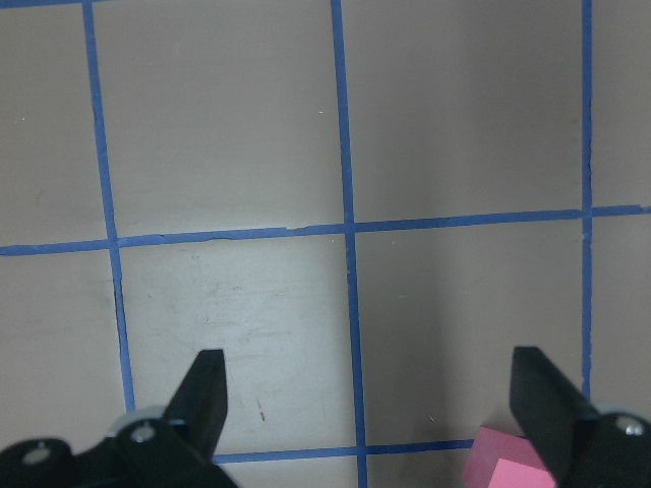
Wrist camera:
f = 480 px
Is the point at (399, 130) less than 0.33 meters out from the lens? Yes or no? No.
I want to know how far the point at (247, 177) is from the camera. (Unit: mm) 469 millimeters.
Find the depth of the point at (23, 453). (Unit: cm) 9.1 centimeters.
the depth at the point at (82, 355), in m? 0.489 meters.
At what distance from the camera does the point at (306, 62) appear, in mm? 457 millimeters.
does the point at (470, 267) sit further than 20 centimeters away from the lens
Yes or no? Yes.
